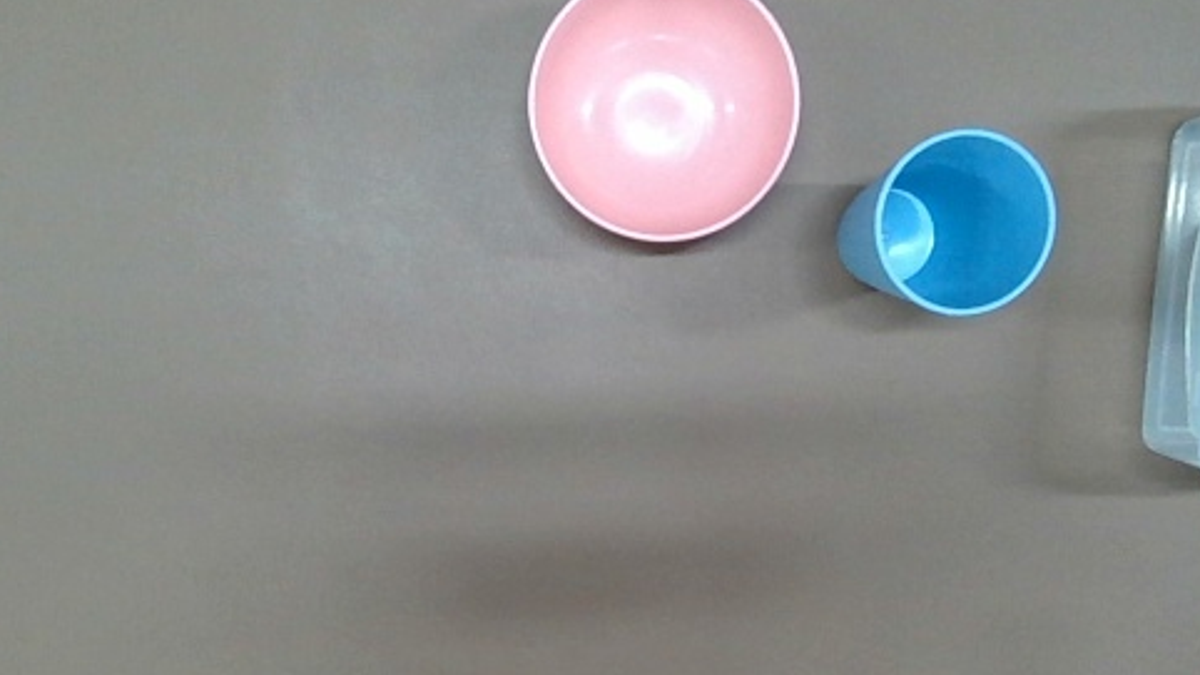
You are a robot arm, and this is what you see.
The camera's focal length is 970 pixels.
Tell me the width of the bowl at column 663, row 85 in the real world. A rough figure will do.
approximately 14 cm

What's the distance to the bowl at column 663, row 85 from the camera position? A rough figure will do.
approximately 51 cm

